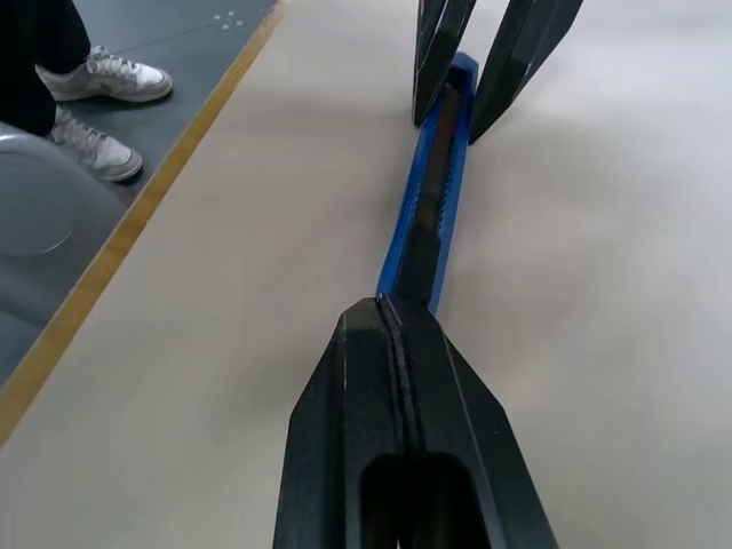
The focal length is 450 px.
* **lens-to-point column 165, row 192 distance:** 129 millimetres
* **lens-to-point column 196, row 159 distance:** 135 millimetres
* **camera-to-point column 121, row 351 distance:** 105 millimetres
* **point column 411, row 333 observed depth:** 72 millimetres
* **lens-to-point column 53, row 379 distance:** 101 millimetres
